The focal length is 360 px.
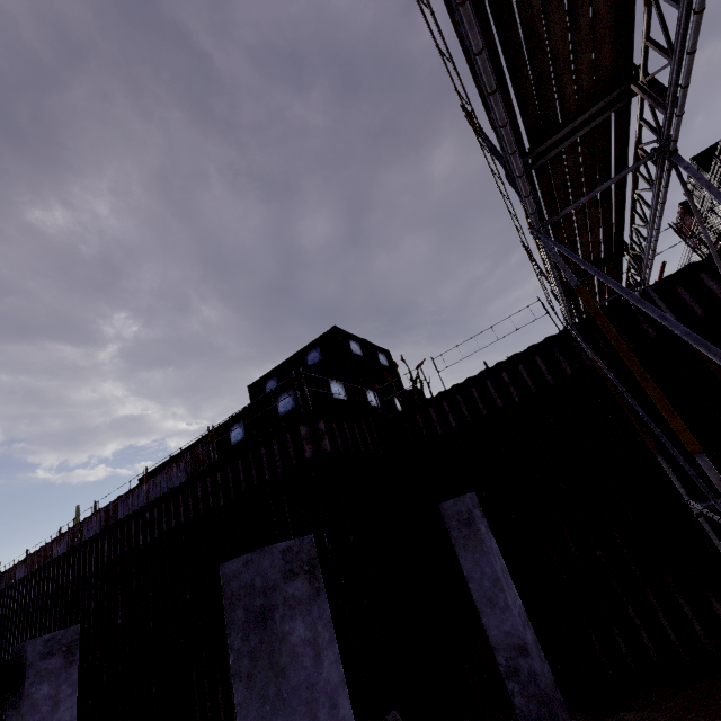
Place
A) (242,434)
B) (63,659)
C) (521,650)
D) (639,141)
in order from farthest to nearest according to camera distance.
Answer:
(242,434) → (521,650) → (63,659) → (639,141)

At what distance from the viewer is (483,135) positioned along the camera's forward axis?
4711mm

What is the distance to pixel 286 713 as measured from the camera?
8.32 feet

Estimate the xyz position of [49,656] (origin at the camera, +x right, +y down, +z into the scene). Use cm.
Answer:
(-445, 422, 514)

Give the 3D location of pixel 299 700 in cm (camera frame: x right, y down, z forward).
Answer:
(-44, 245, 260)

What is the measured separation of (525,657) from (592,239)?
7191 mm

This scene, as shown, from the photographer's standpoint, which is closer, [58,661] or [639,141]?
[639,141]

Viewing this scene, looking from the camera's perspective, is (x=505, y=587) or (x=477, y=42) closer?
(x=477, y=42)

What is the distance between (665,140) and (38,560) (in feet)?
110

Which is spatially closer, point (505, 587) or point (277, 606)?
point (277, 606)

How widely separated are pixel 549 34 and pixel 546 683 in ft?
28.3

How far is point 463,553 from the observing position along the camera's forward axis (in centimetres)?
677

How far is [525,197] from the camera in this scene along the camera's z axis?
395 cm

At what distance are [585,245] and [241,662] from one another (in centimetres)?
770

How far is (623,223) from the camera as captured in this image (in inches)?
247

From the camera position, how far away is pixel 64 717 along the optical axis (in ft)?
16.4

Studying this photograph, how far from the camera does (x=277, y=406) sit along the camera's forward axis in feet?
44.3

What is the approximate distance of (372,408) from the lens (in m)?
15.1

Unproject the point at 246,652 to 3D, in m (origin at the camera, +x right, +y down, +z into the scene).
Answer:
(-0.90, 2.31, 2.85)

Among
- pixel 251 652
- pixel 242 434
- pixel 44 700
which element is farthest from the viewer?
pixel 242 434

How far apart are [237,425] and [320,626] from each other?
1248cm

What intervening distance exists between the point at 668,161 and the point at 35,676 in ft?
34.2

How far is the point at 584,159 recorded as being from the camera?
4691 millimetres
